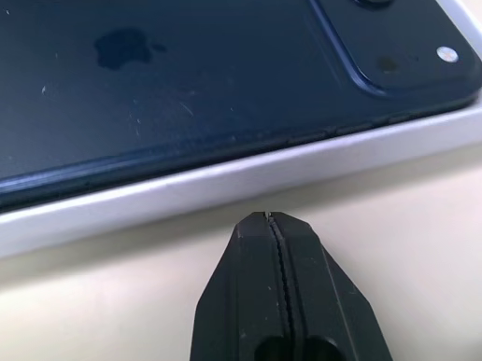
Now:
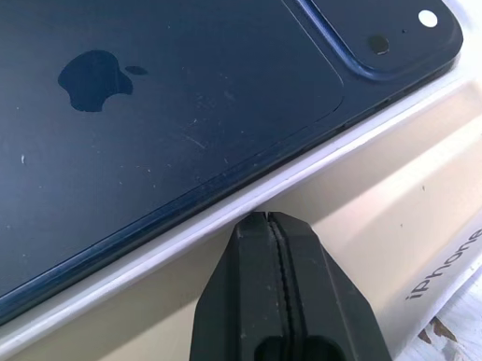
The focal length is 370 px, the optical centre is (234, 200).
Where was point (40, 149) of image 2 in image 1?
moved
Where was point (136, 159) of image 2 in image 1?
moved
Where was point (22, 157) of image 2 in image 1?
moved
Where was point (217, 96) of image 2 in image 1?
moved
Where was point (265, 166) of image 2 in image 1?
moved
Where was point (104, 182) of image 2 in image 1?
moved
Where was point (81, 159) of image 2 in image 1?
moved
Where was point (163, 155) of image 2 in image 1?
moved
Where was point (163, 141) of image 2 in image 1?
moved
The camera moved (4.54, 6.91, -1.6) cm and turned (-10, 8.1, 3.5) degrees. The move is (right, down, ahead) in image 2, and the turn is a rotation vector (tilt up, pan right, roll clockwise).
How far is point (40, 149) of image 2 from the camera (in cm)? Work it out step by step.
In image 1: it moved, so can't triangulate
Depth by eye ≈ 8.5 cm
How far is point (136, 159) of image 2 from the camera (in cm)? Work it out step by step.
In image 1: it moved, so can't triangulate
Depth by eye ≈ 8.6 cm
